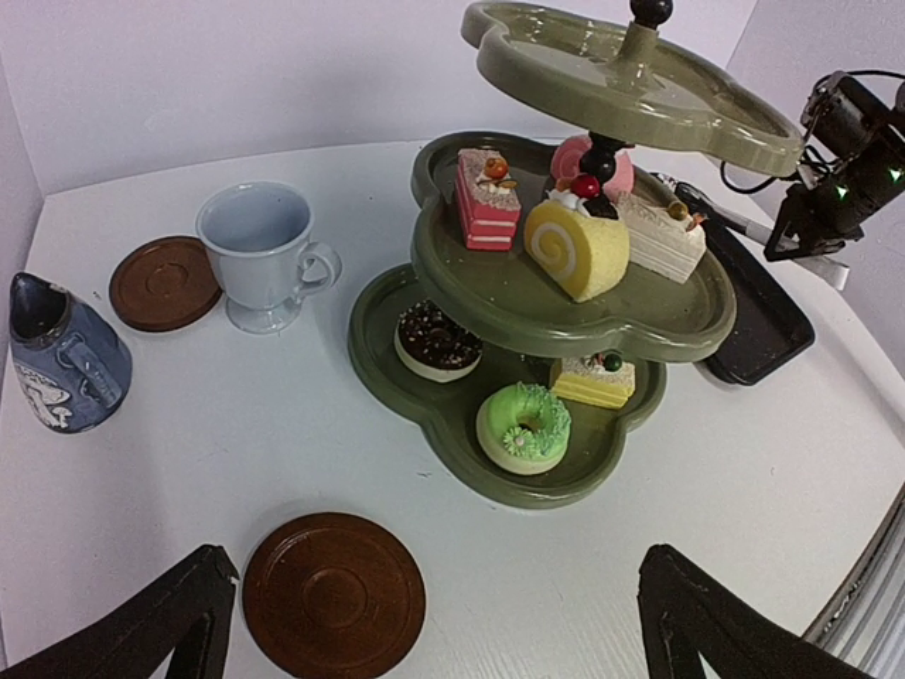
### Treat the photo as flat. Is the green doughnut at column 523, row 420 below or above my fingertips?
In the photo, the green doughnut at column 523, row 420 is above the fingertips.

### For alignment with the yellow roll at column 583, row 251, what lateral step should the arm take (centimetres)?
7.7 cm to the right.

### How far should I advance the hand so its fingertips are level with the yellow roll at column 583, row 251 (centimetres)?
Something like 17.8 cm.

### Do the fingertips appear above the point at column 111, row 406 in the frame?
No.

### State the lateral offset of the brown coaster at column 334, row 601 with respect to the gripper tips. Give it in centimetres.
About 6.1 cm to the left.

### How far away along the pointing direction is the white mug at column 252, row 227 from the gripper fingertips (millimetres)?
Still 291 mm.

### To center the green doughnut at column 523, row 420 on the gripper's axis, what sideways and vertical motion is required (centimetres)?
Move the gripper 6.2 cm to the right and 11.5 cm down.

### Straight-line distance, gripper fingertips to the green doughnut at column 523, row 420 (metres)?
About 0.254 m straight-line.

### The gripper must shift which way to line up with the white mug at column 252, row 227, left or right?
Left, that's it.

